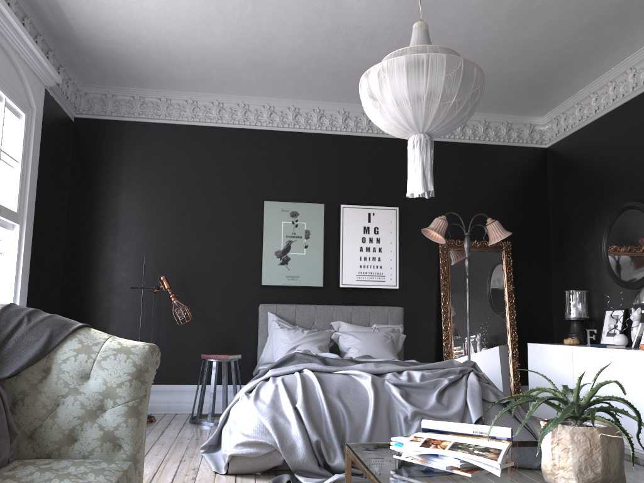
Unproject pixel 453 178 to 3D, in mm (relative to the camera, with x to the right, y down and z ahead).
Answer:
(1743, -980, 7411)

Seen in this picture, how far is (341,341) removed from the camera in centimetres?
639

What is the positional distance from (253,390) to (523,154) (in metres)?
5.14

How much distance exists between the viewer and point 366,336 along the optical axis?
631 centimetres

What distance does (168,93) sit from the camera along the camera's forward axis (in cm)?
691

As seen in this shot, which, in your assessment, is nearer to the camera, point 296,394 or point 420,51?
point 420,51

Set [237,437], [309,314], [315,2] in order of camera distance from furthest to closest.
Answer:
[309,314] > [315,2] > [237,437]

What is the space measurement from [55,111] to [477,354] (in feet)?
18.8

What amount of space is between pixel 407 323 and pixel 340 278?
1.03m

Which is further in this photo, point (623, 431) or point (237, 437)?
point (237, 437)

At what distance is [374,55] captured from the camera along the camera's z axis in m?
5.92

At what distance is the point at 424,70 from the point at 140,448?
2.49 meters

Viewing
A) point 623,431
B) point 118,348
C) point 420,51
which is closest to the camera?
point 623,431

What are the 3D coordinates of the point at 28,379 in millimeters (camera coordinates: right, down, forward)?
(-1358, 587, 2581)

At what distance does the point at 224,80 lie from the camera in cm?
660

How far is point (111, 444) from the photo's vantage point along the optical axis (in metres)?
2.57

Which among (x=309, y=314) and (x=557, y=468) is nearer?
(x=557, y=468)

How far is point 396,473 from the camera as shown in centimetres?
185

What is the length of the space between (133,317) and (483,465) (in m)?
5.60

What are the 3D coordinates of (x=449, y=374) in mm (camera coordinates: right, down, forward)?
(1029, 980, 4483)

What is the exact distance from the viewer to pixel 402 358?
6863mm

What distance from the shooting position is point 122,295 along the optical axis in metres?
6.63

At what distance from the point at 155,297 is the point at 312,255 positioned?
196 centimetres
